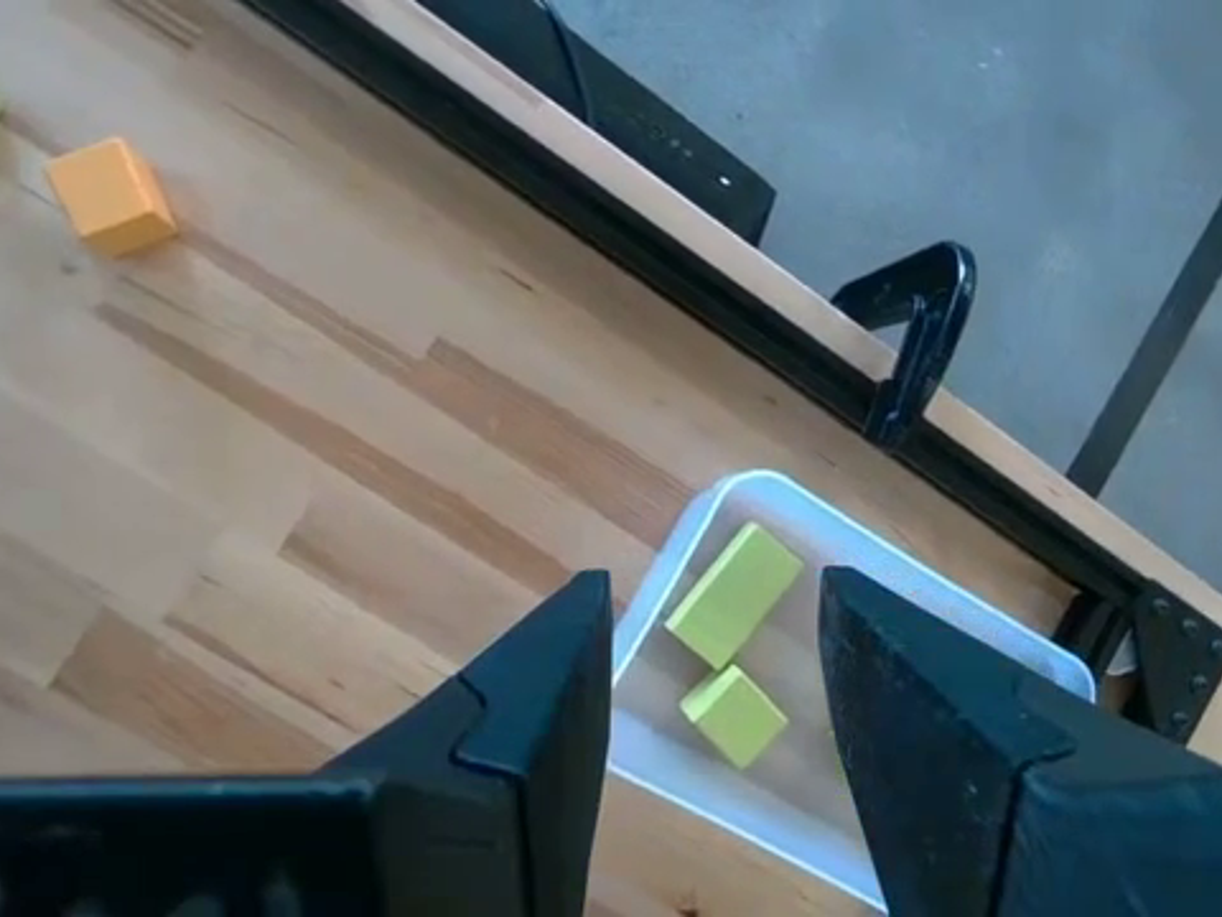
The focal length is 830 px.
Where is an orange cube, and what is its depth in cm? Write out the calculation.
Location: (103, 179)
Endpoints: (73, 218), (155, 177)
Size in the image = sqrt((155 - 73)**2 + (218 - 177)**2) = 92 px
Physical size ~ 3.3 cm
Distance = focal length * physical size / size in the image = 830 * 3.3 / 92 = 29.8 cm
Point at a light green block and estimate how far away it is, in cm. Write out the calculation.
Location: (737, 594)
Endpoints: (690, 649), (778, 543)
Size in the image = sqrt((778 - 690)**2 + (649 - 543)**2) = 138 px
Physical size ~ 6.1 cm
Distance = focal length * physical size / size in the image = 830 * 6.1 / 138 = 36.7 cm
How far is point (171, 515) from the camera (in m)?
0.337
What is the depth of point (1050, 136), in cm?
137.7
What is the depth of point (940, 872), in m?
0.072
